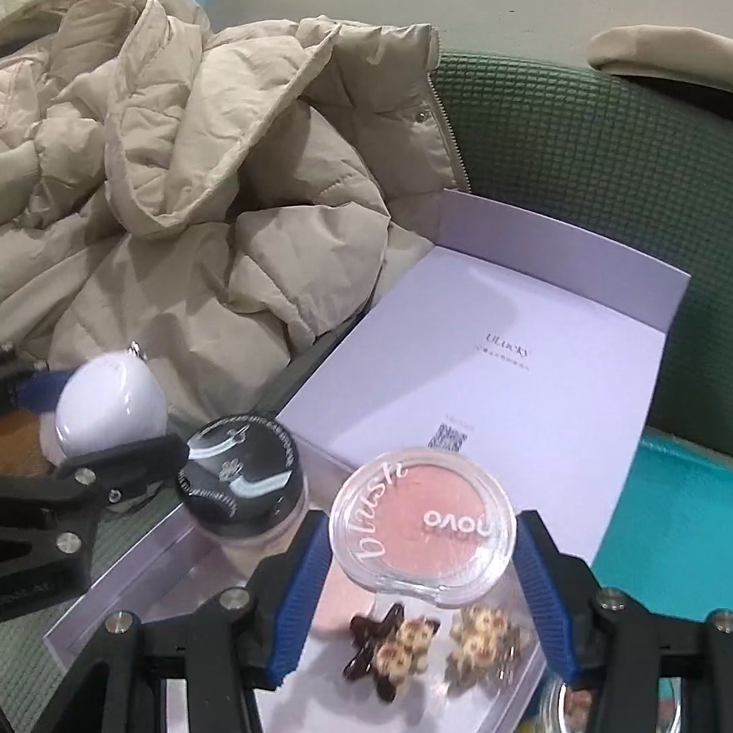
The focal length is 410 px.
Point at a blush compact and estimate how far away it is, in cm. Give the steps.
Pixel: (422, 523)
Endpoints: (333, 504), (514, 545)
Size in pixels = sqrt((514 - 333)^2 + (545 - 504)^2) = 186 px
Real size: about 5.5 cm
Distance from the camera = focal length * real size / size in pixels = 410 * 5.5 / 186 = 12.1 cm
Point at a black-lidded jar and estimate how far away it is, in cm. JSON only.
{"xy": [240, 480], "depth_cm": 17.9}
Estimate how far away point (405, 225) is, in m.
0.356
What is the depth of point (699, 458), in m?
0.345
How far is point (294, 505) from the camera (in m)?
0.190
